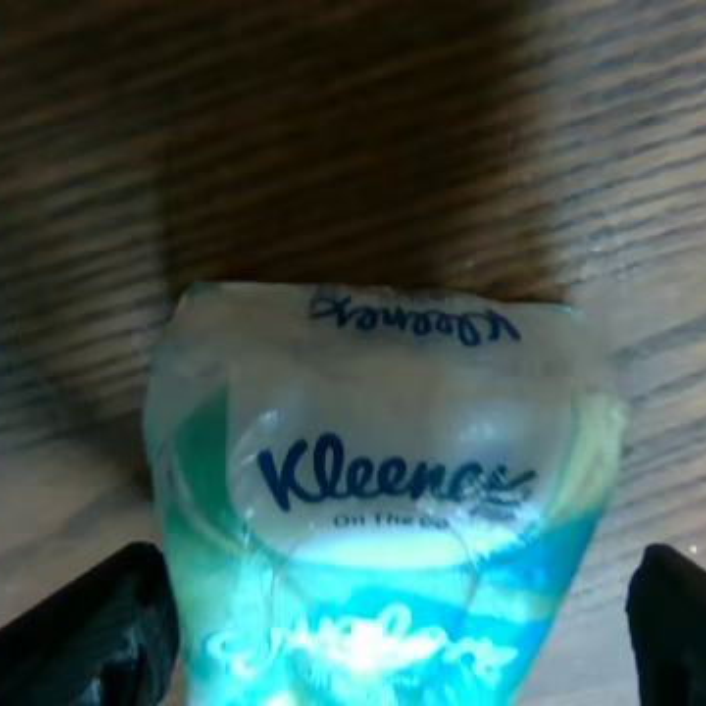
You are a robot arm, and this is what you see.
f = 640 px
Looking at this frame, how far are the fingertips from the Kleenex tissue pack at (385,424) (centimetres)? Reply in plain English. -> The Kleenex tissue pack at (385,424) lies roughly 3.6 centimetres from the fingertips.
